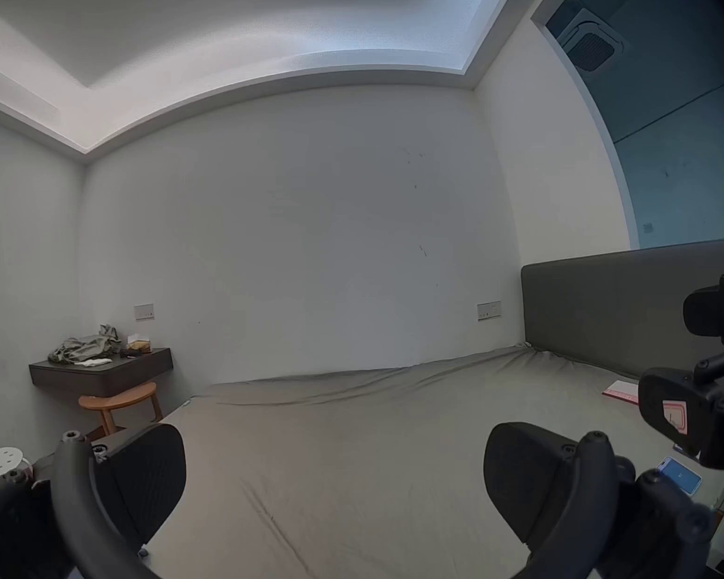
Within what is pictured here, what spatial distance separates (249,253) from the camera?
142.2cm

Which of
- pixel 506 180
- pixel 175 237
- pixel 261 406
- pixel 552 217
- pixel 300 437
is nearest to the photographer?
pixel 300 437

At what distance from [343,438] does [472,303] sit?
3.658 ft

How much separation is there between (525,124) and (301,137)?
1.371m

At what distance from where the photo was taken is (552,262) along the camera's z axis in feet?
4.017

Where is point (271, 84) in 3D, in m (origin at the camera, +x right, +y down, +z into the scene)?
(-0.546, -1.342, 1.328)

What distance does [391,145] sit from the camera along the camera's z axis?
149.9 centimetres

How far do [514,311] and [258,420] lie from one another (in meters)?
1.576

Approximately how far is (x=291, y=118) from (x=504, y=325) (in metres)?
1.887

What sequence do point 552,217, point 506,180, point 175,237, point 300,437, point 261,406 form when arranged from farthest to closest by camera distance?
point 506,180
point 175,237
point 552,217
point 261,406
point 300,437

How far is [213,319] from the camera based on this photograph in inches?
55.04

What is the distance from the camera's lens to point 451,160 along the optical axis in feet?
5.022

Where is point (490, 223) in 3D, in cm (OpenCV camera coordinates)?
(82.3, -41.8, 154.6)

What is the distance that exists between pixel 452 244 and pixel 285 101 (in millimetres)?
1431

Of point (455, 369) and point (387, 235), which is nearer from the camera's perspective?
point (455, 369)

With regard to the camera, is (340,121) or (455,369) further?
(340,121)

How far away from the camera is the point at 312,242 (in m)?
1.453

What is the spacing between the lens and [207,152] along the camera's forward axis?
1.398 meters

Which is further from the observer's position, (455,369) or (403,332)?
(403,332)

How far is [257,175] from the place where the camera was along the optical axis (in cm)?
142.9

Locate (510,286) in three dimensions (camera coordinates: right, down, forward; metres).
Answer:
(0.950, -0.025, 1.550)

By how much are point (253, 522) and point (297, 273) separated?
1217mm

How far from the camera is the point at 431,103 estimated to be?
5.014 feet
